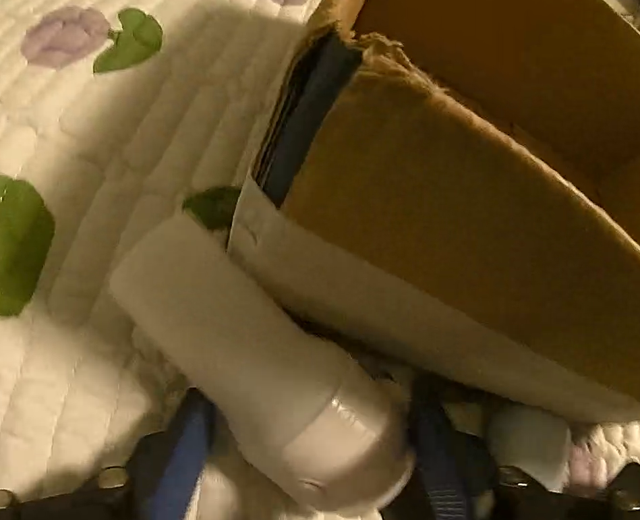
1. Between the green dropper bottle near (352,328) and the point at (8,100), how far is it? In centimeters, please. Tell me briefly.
I can't find the green dropper bottle in this picture.
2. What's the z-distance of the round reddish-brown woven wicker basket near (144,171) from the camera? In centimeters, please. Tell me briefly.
The camera can't see the round reddish-brown woven wicker basket from here.
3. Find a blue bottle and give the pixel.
I can't see the blue bottle here.
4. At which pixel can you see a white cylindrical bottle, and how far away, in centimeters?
(259,363), 9.7 cm
